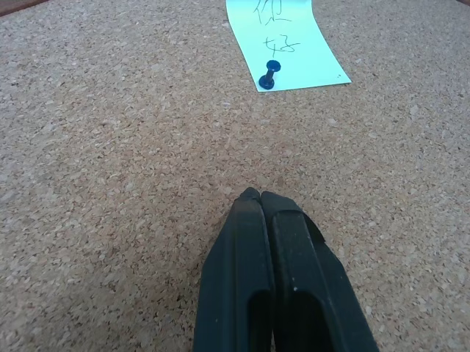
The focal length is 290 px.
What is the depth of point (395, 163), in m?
0.126
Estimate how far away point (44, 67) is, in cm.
13.1
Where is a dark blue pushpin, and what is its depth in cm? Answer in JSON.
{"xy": [269, 75], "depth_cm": 13.7}
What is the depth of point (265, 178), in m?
0.114
